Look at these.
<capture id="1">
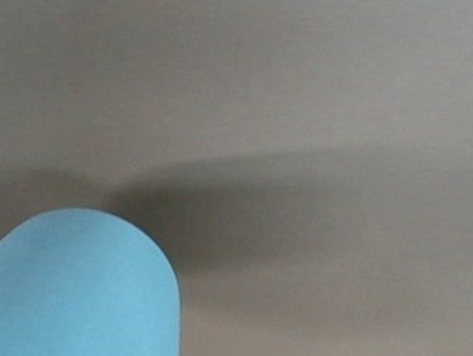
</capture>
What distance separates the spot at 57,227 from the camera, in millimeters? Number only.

175

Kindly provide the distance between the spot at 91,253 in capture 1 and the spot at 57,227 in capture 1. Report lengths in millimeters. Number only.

16

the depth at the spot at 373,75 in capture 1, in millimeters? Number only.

207

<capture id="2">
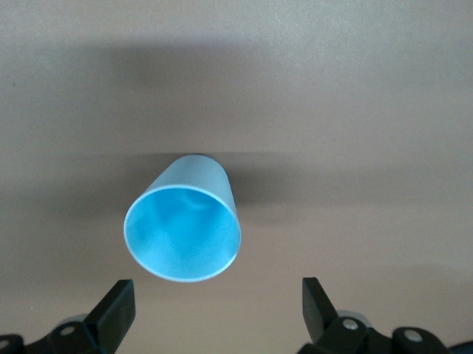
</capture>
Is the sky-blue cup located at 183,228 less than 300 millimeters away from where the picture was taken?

Yes.

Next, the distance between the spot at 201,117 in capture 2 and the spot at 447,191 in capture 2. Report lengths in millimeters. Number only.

236

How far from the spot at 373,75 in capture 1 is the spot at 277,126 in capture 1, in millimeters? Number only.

34

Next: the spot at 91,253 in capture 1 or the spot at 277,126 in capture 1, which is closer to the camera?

spot at 91,253 in capture 1

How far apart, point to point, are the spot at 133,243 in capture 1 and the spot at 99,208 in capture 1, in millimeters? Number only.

47

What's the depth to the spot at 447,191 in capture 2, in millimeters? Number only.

265

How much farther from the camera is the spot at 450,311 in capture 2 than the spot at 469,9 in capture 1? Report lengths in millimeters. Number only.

134

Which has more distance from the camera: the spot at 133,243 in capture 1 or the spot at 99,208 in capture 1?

spot at 99,208 in capture 1

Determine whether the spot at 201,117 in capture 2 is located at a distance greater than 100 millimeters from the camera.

Yes.

